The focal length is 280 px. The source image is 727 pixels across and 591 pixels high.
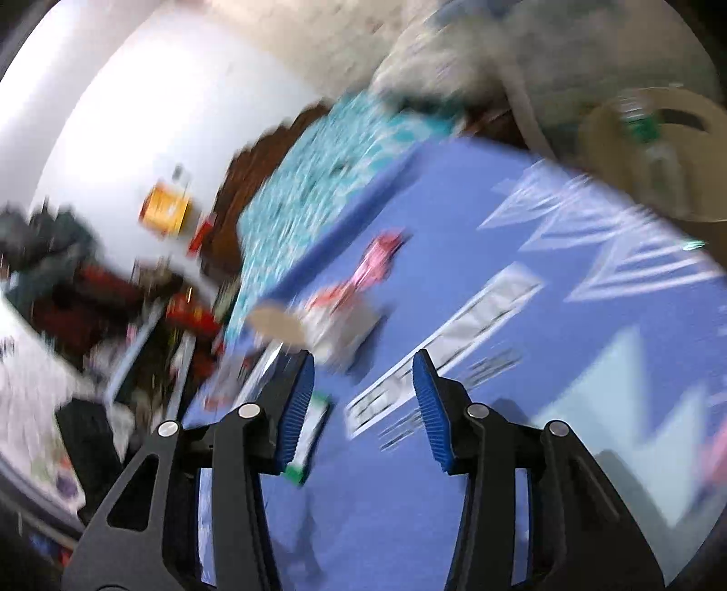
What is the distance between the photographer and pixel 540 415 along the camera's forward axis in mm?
116

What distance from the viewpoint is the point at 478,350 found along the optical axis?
0.572ft

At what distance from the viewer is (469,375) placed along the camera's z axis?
0.168 m

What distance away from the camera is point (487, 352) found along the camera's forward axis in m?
0.168

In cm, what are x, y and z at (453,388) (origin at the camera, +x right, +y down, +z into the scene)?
(3.1, 3.3, 9.0)

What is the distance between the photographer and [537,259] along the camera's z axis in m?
0.177

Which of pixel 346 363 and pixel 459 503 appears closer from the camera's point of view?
pixel 459 503

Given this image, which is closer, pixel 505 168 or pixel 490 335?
pixel 490 335

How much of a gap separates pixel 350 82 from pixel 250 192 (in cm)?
122.0

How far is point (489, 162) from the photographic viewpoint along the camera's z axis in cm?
30.4

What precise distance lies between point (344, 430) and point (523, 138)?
531 millimetres

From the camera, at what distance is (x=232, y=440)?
61 mm

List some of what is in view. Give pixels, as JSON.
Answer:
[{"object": "beige bin", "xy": [706, 170]}]

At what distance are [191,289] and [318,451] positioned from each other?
2.497m

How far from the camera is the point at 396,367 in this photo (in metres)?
0.224

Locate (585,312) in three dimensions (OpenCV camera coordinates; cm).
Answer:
(12.9, 1.1, 12.5)

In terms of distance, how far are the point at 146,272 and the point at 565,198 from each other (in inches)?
103.29

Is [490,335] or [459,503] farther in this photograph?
[490,335]
